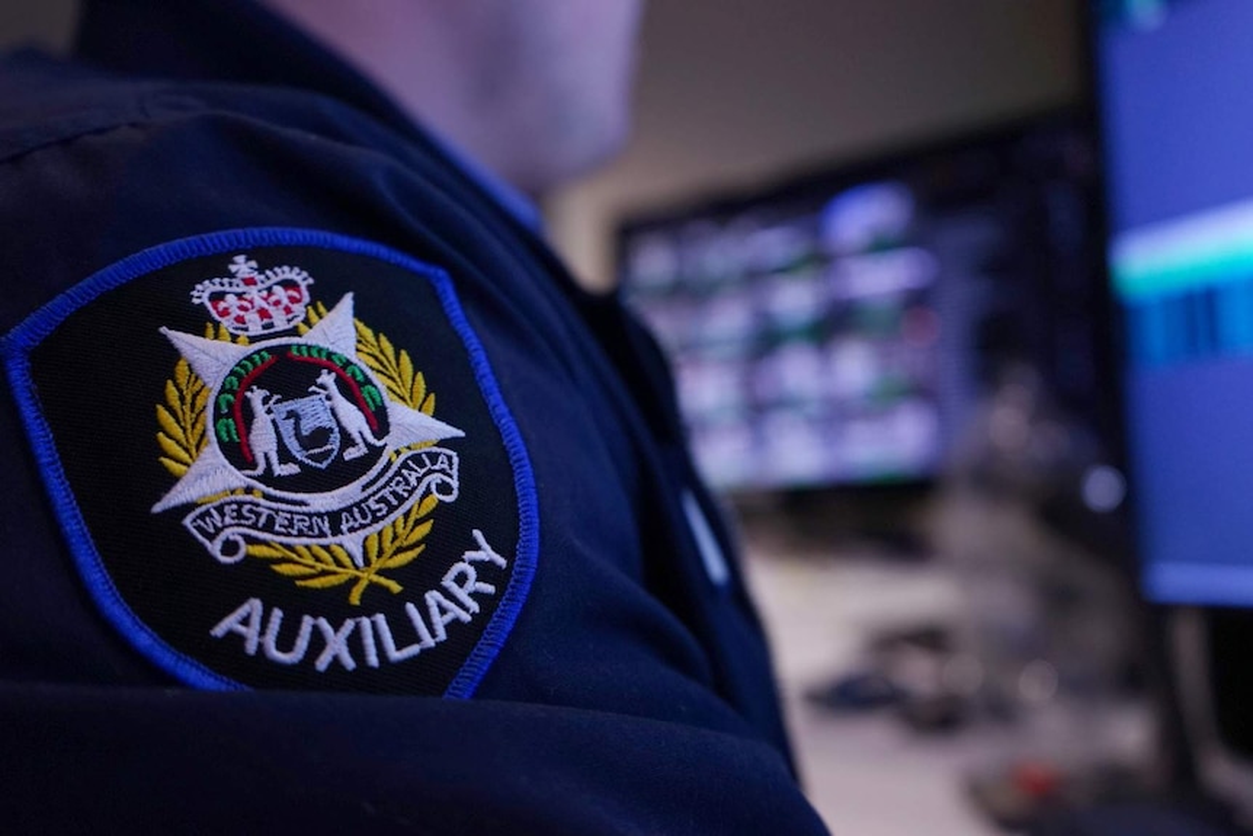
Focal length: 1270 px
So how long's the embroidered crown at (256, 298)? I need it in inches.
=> 0.8 in
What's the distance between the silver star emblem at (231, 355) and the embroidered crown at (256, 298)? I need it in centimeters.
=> 1.2 cm
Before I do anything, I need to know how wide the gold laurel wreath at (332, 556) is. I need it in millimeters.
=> 50 mm
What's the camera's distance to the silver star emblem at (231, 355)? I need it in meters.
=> 0.213 m
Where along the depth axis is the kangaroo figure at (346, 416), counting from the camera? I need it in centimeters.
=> 21.4 cm
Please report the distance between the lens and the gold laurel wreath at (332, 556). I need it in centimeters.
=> 20.5 cm
